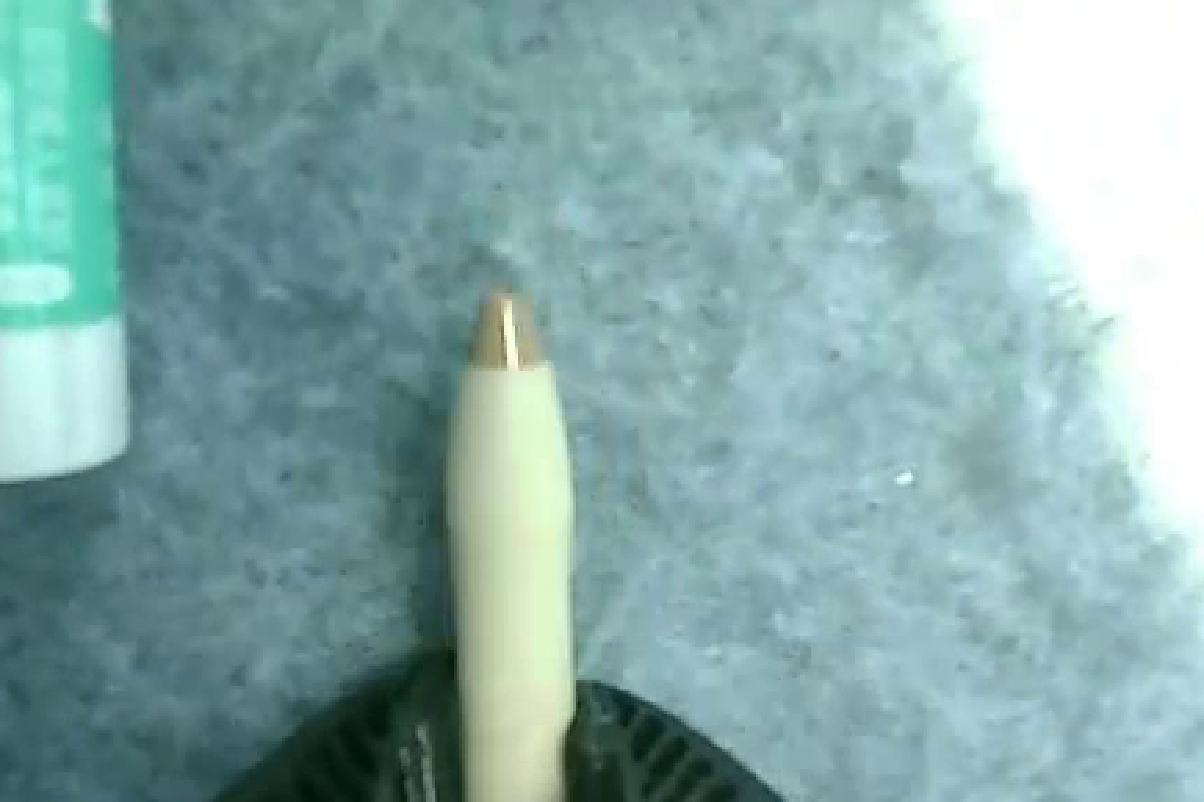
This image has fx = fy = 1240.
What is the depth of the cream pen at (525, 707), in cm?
10.9
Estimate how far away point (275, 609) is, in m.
0.120
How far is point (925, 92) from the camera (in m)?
0.108
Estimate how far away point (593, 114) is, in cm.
10.7
